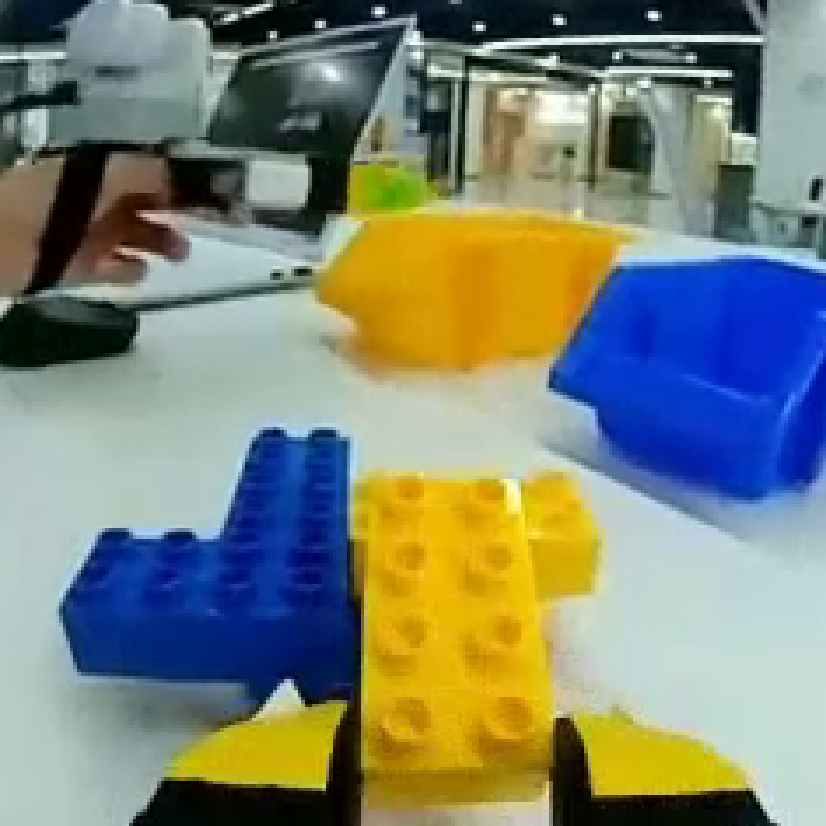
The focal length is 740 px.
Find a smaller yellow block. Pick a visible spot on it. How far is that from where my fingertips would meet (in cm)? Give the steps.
Where the fingertips would meet: pixel (515, 666), depth ≈ 12.8 cm
Smaller yellow block: pixel (456, 677), depth ≈ 11.3 cm
Ahead = object depth − fingertip depth = 11.3 − 12.8 = -1.5 cm
Right of the fingertips ≈ -1.1 cm
Down from the fingertips ≈ -0.4 cm
Distance = √(ahead² + right² + down²) = √((-1.5)² + (-1.1)² + (-0.4)²) = 1.9 cm
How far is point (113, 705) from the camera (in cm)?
15.9
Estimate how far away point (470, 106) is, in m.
4.724
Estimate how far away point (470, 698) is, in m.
0.110
